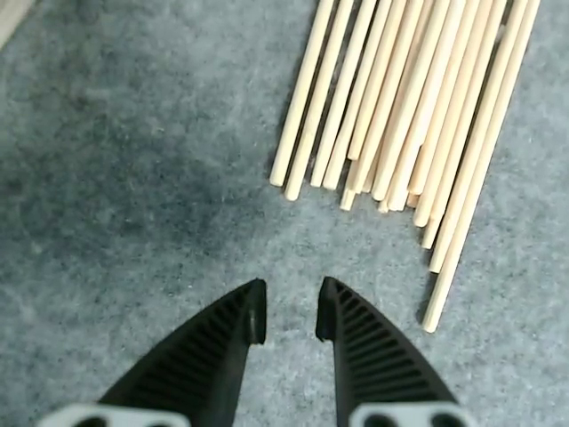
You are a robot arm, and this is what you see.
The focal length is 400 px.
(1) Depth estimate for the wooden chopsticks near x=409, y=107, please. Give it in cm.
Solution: ~16.3 cm
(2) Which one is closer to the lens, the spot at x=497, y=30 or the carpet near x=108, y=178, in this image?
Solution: the carpet near x=108, y=178
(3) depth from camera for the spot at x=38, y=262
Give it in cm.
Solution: ~14.6 cm
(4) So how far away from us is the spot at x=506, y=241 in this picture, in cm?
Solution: ~17.2 cm
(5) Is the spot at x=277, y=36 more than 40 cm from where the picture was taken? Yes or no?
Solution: no
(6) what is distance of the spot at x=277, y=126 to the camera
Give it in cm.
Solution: ~16.1 cm
